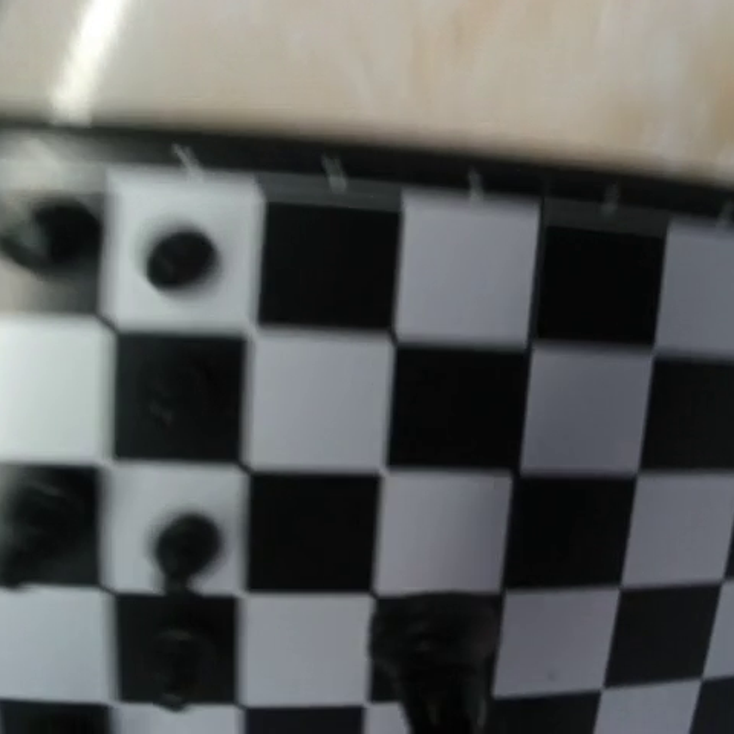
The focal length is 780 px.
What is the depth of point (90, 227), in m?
0.152
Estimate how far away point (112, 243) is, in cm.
15.3
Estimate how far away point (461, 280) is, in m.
0.170
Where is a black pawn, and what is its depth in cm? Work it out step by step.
Pixel: (182, 259)
Edges: (147, 259), (216, 259)
Apparent size = 216 - 147 = 69 px
Actual size ≈ 1.4 cm
Distance from the camera = focal length × actual size / apparent size = 780 × 1.4 / 69 = 15.8 cm
